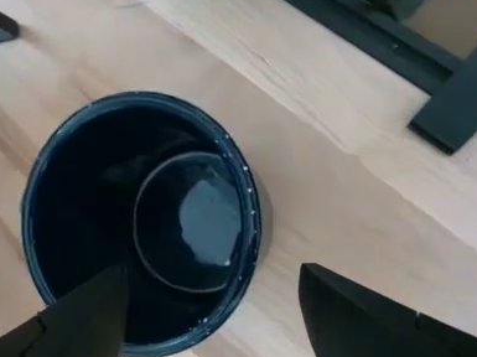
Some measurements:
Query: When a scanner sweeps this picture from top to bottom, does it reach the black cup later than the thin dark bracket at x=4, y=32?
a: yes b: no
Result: a
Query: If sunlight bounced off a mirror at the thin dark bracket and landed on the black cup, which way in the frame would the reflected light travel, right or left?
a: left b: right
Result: b
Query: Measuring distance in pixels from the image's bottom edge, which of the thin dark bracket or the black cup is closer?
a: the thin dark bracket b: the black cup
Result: b
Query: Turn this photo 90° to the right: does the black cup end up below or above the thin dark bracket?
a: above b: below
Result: b
